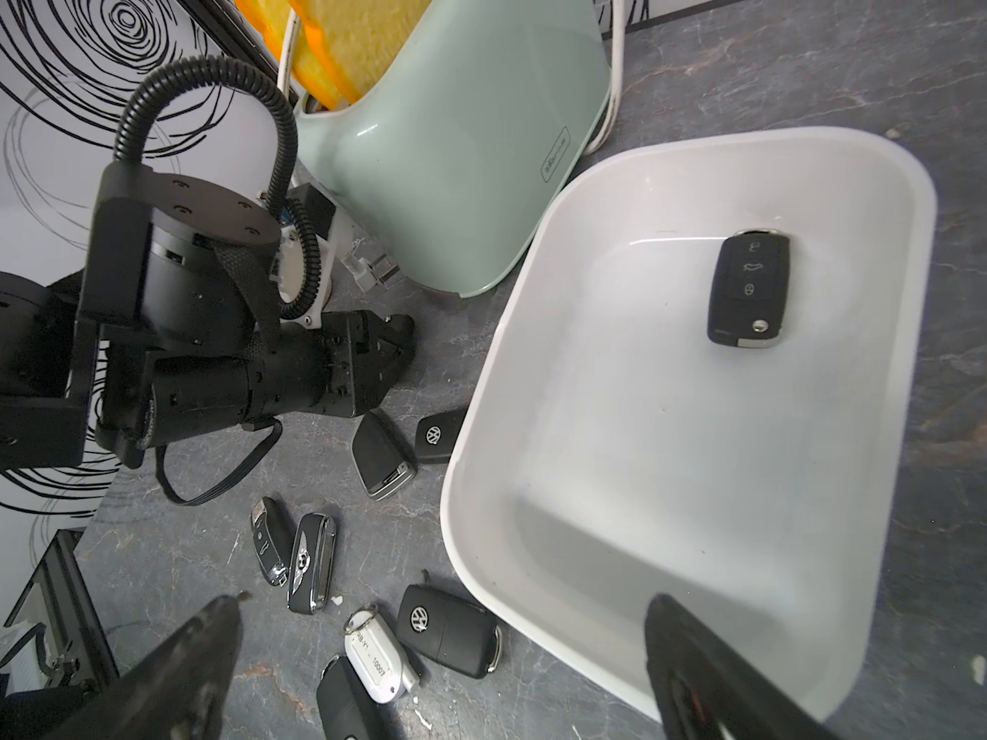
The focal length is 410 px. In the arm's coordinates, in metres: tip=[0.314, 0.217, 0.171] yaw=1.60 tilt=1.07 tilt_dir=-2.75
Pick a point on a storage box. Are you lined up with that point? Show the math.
Storage box: pixel (600, 449)
Where the gripper would land if it went straight down: (611, 608)
Gap right in the image ≈ 0.007 m (measured parallel to the ground, though from here the point appears left of the landing spot)
Gap up in the image ≈ 0.078 m
Image right, in the arm's axes = (cos(yaw), sin(yaw)) = (cos(1.60), sin(1.60)) = (-0.029, 1.000)
Image up, in the arm's axes = (-sin(yaw), cos(yaw)) = (-1.000, -0.029)
Move = gap right × image right + gap up × image up = 0.007 × (-0.029, 1.000) + 0.078 × (-1.000, -0.029) = (-0.078, 0.005) m
Goal = tip + move = (0.314, 0.217) + (-0.078, 0.005) = (0.236, 0.222) m
Distance to move = √((-0.078)² + 0.005²) = 0.078 m
Lined up (within 0.02 m)? 0.078 ≥ 0.02, so no
